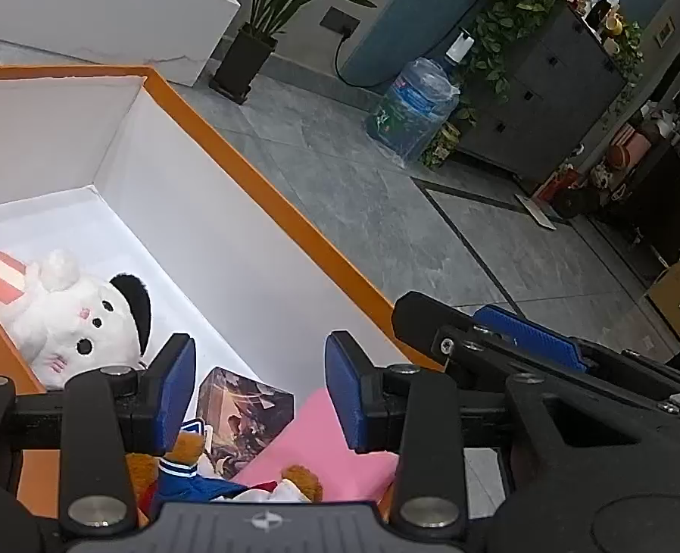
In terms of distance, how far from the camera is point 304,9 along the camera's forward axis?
1.849 meters

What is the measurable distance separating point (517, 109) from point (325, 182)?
1262mm

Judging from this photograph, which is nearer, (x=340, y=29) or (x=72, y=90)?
(x=72, y=90)

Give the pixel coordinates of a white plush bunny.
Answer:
(82,313)

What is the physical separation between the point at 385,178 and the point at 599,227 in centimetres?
305.9

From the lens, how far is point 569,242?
10.510 feet

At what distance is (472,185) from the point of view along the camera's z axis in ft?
8.709

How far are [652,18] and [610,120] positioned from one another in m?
0.846

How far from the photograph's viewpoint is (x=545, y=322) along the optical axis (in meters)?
2.020

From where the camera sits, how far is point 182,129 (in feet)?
1.082

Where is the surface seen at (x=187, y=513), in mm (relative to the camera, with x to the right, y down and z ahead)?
(-18, 30, 63)

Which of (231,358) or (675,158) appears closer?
(231,358)

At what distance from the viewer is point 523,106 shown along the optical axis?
8.061ft

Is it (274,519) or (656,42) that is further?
(656,42)

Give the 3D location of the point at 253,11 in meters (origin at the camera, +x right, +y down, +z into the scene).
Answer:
(-0.248, -0.793, 1.560)

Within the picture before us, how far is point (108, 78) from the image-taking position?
1.002 feet

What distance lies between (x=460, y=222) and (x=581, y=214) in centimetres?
256.2

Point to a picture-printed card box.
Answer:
[244, 407]

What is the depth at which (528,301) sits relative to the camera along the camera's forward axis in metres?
2.043
